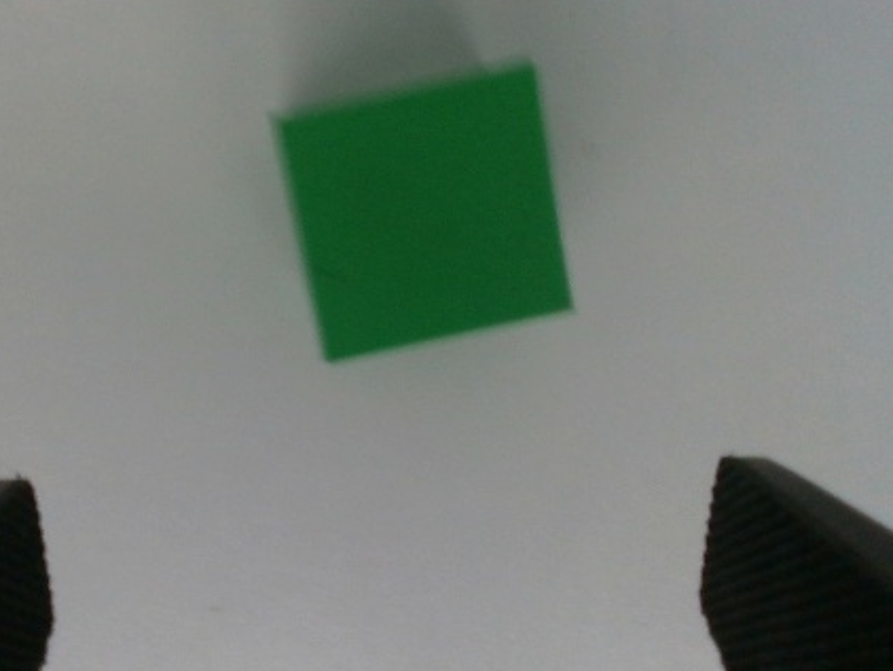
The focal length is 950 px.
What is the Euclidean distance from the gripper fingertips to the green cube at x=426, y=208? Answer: 0.077 m
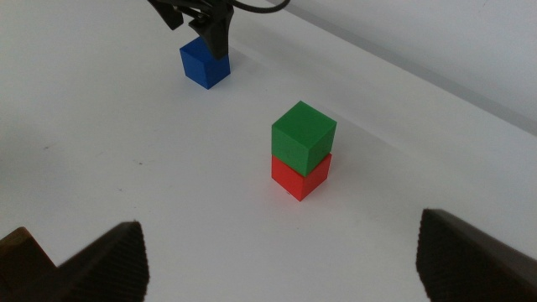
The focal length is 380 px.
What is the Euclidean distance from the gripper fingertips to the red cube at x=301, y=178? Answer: 0.296 m
